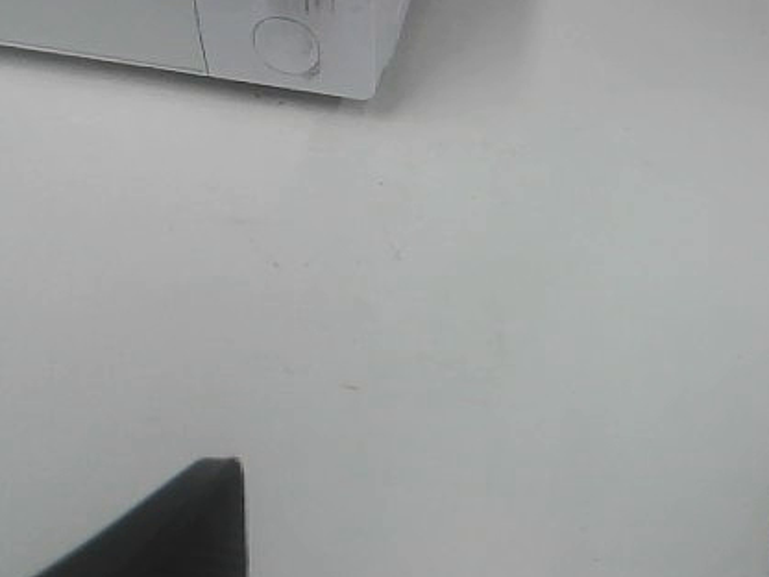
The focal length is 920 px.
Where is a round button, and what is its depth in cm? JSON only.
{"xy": [283, 41], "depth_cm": 49.1}
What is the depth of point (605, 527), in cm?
38.1
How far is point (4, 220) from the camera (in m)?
0.453
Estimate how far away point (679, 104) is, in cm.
56.9
